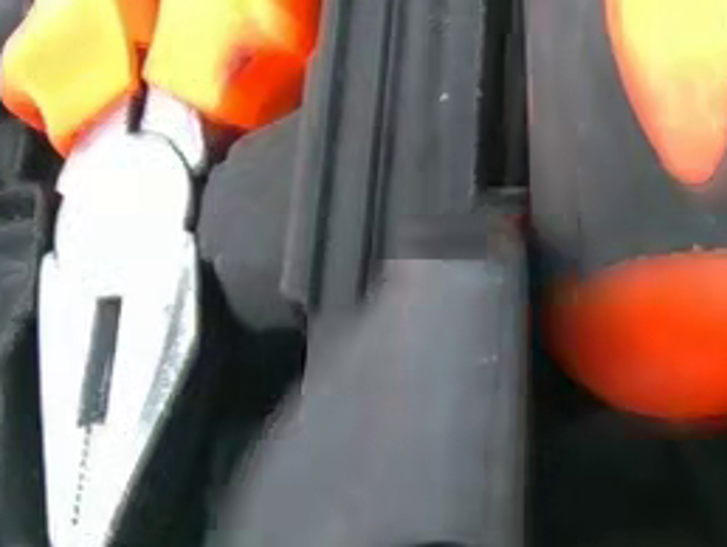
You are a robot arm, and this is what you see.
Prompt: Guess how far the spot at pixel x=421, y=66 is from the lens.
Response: approximately 110 mm

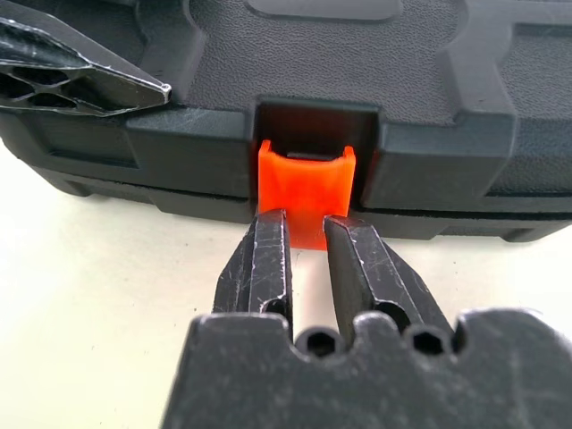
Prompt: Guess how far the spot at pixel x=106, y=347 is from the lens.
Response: approximately 129 mm

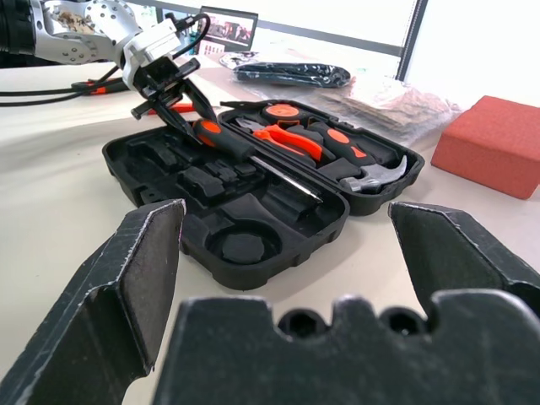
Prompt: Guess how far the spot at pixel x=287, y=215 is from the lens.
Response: approximately 300 mm

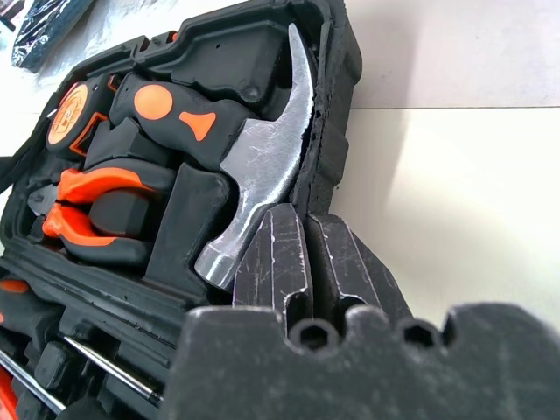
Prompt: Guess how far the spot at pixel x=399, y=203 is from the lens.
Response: approximately 124 mm

